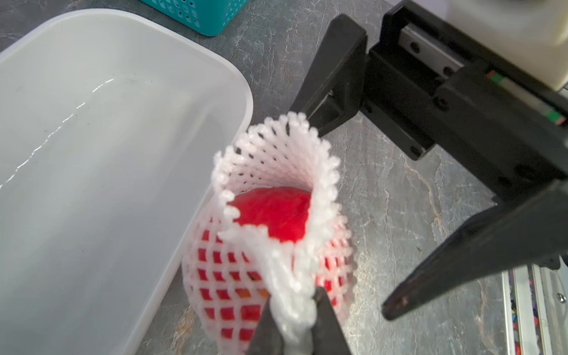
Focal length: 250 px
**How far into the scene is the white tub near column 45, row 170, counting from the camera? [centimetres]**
20.8 cm, roughly.

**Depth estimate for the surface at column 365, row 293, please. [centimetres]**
It's roughly 24.1 cm from the lens.

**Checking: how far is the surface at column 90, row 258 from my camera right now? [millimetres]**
About 198 mm from the camera.

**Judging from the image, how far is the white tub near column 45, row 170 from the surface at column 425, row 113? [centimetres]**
I'd say 27.2 cm.

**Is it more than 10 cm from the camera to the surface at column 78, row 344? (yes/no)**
yes

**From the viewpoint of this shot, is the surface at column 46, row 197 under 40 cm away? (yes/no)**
yes

